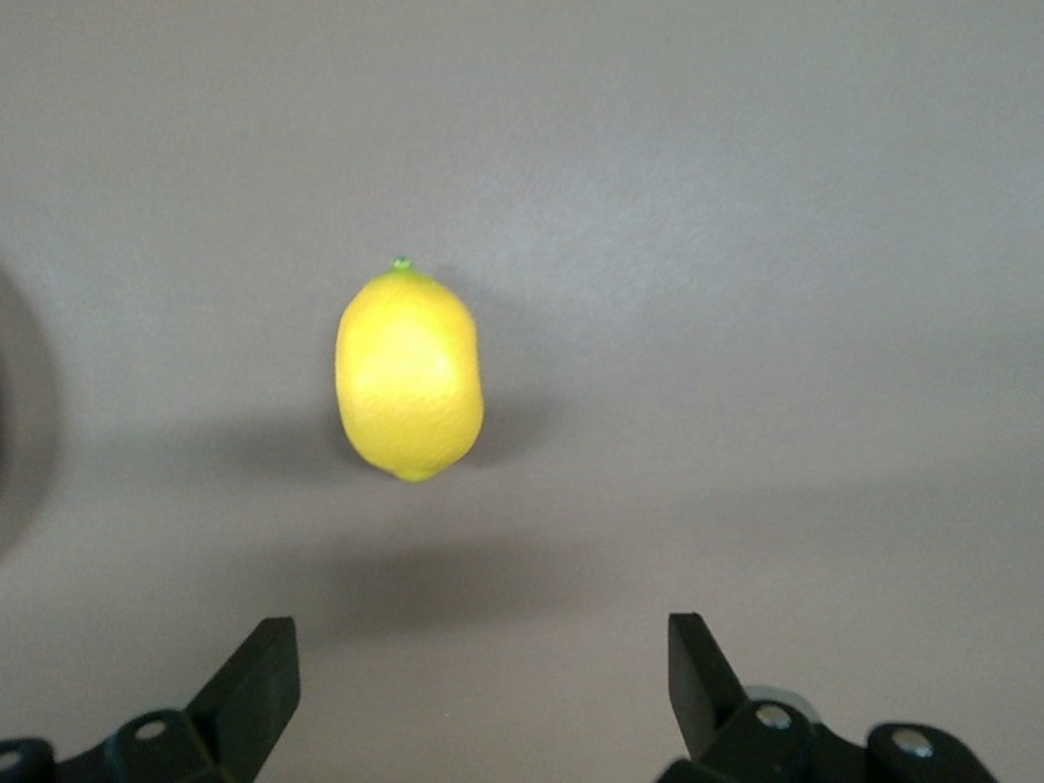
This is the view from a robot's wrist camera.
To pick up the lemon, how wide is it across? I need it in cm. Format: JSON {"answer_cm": 5.5}
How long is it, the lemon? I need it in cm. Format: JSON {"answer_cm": 9.2}
